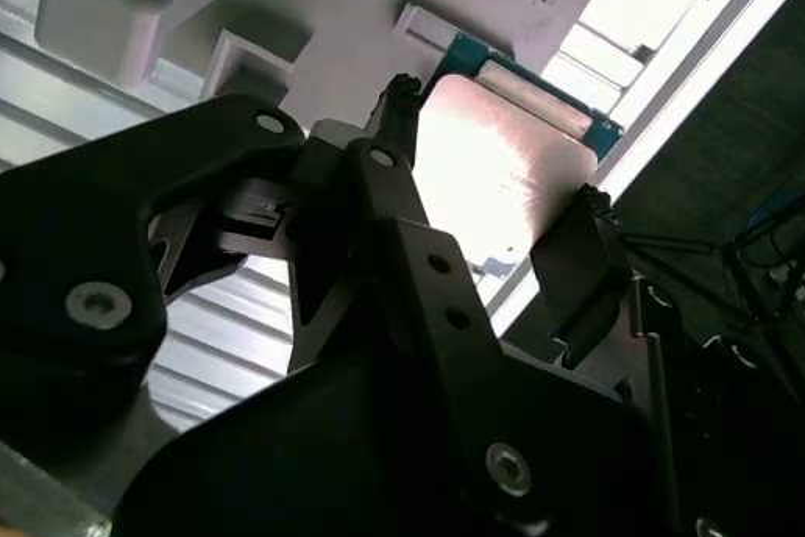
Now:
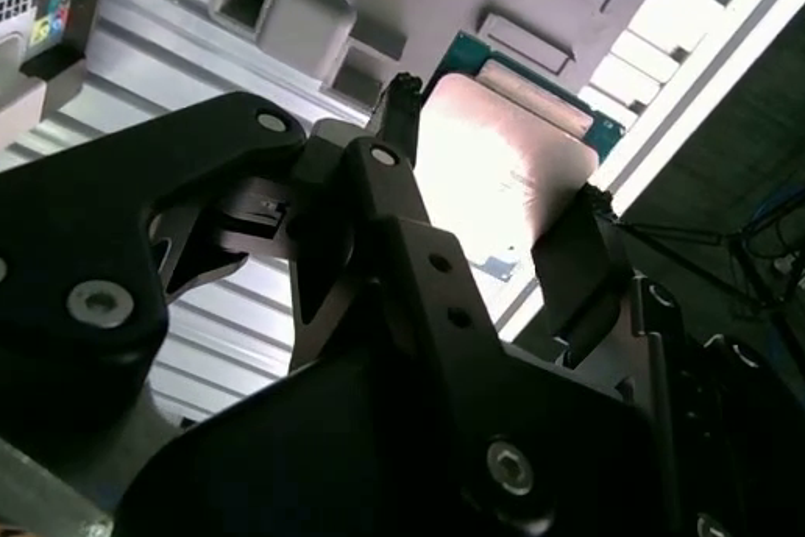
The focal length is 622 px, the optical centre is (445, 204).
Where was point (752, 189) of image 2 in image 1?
[746, 196]
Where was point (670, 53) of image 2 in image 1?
[632, 53]
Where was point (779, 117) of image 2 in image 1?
[773, 121]
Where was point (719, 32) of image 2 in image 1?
[692, 25]
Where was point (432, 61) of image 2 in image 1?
[346, 62]
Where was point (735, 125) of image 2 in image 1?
[727, 129]
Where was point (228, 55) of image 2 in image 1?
hidden
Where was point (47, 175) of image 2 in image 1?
on the gripper
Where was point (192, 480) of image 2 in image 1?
on the gripper
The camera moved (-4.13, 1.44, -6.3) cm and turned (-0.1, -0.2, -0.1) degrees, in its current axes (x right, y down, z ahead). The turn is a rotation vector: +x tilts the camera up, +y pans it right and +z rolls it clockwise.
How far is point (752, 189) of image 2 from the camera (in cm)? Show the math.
In image 1: (746, 196)
Lens distortion: small
Corrected for the turn = (746, 196) rotated by (0.1, 0.2, 0.1) degrees = (749, 195)
Shift in y = 195 - 189 = 6 px, too small to triangulate
Estimated depth: about 136.1 cm
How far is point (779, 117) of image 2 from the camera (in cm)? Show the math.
In image 1: (773, 121)
Lens distortion: small
Corrected for the turn = (773, 121) rotated by (0.1, 0.2, 0.1) degrees = (776, 120)
Shift in x = 776 - 779 = -3 px, too small to triangulate
Estimated depth: about 126.9 cm
